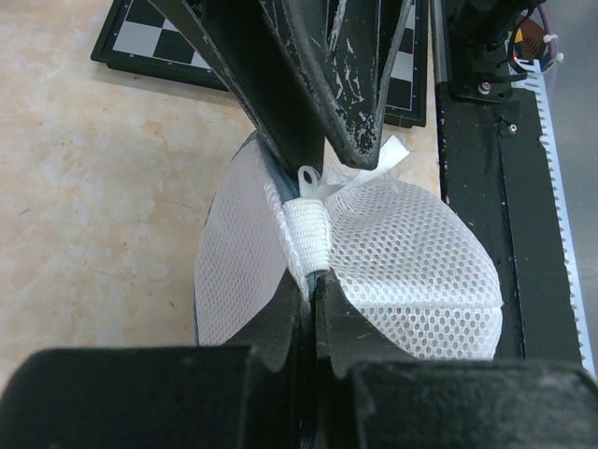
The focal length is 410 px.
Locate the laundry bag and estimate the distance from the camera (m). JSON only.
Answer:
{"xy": [414, 262], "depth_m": 0.175}

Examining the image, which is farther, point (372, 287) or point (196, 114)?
point (196, 114)

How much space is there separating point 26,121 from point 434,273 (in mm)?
371

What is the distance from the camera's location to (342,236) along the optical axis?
18.0 cm

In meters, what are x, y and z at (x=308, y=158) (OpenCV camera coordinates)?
(0.004, -0.024, 0.146)

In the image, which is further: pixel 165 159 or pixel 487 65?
pixel 487 65

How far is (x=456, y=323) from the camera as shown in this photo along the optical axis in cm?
16.7

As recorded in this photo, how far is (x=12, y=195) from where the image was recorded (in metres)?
0.337

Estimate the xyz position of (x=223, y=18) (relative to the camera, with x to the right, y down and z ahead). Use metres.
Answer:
(-0.023, -0.063, 0.124)

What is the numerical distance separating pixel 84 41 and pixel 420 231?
0.384 m

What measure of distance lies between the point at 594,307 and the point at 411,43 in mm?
317

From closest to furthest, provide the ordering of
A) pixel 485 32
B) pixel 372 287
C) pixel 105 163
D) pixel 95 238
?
pixel 372 287 < pixel 95 238 < pixel 105 163 < pixel 485 32

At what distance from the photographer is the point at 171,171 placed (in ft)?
1.186

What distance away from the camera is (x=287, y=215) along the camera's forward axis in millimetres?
133

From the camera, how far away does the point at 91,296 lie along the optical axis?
0.317 m

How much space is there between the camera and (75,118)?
368mm

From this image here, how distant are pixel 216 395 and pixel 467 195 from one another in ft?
1.311

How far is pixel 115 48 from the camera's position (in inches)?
14.78
